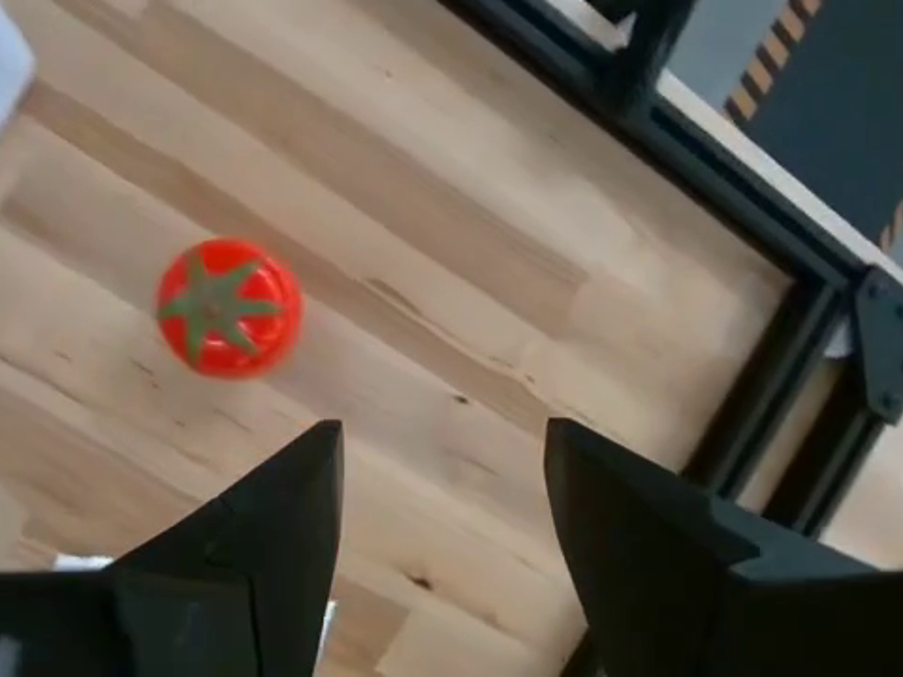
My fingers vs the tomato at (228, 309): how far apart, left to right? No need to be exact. That's 0.07 m left.
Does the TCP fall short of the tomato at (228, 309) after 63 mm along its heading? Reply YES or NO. YES
